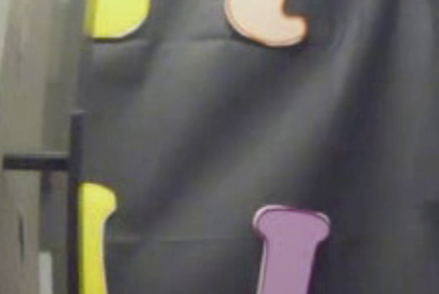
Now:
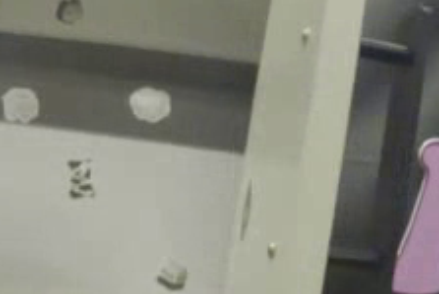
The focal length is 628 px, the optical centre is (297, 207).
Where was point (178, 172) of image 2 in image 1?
out of view
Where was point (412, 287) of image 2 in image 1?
out of view
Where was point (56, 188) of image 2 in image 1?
out of view
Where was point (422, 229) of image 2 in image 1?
out of view
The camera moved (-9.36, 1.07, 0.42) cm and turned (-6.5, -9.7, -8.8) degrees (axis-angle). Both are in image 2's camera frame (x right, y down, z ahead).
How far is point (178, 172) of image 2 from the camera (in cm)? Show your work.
Same point in image 1: out of view, so can't triangulate
Depth ~ 69.8 cm
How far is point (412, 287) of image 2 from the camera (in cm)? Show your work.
Same point in image 1: out of view, so can't triangulate
Depth ~ 110.2 cm
